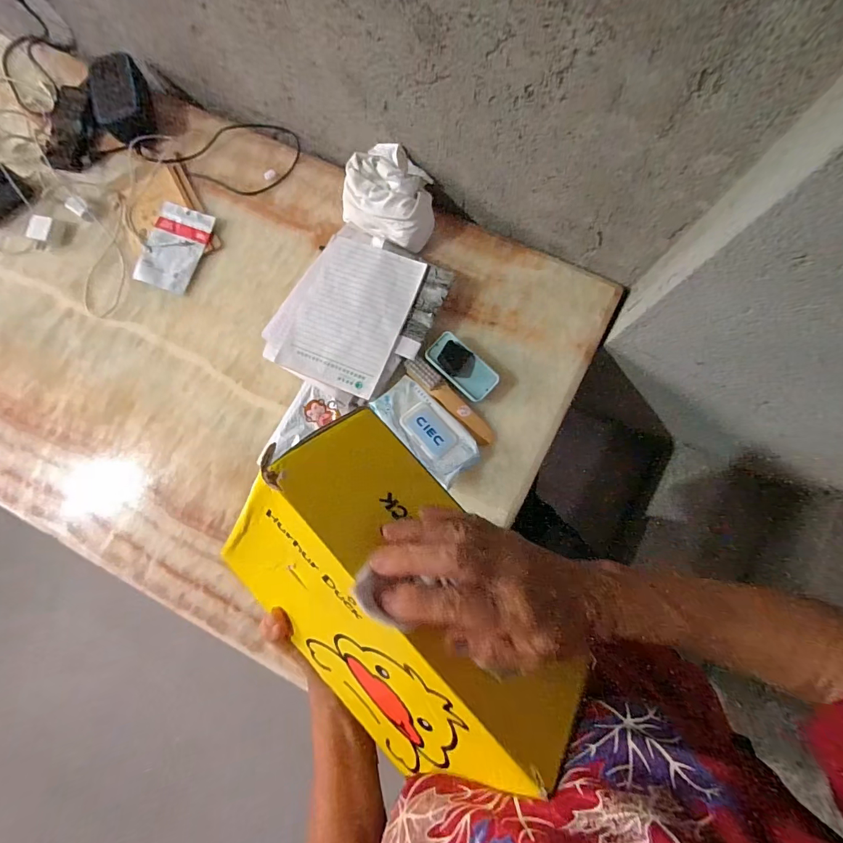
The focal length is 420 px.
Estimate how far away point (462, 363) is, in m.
0.72
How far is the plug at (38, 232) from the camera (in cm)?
82.5
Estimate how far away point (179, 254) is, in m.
0.81
